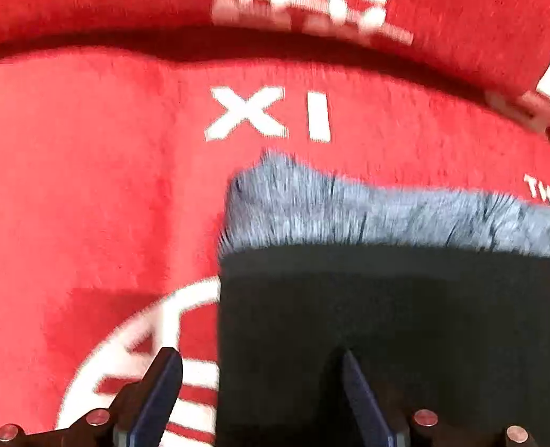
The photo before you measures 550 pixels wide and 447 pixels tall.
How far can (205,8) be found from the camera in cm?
22.8

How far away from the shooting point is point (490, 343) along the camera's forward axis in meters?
0.137

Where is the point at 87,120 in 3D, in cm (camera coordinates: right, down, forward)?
(-13.9, -8.3, 21.0)

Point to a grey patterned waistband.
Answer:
(403,224)

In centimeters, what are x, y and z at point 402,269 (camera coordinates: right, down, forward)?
(6.0, 2.0, 14.4)

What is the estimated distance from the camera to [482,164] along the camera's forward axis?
282mm

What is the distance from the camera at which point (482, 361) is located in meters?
0.133

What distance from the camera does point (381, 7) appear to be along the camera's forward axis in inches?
9.04

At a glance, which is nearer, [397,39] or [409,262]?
[409,262]

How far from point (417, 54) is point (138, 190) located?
0.283 meters

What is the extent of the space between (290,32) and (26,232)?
0.269m

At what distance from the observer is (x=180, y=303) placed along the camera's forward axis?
0.194 m

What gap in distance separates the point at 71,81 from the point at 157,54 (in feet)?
0.259

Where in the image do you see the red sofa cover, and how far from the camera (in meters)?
[58, 203], 0.184 meters

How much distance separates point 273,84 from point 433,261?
7.80 inches

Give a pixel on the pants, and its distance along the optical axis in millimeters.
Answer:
(398, 357), 129 millimeters

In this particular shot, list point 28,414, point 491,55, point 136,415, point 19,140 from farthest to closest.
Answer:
point 491,55
point 19,140
point 28,414
point 136,415

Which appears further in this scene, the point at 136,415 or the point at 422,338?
the point at 422,338

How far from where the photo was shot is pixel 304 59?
28.0 cm

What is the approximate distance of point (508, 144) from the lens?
1.038 ft
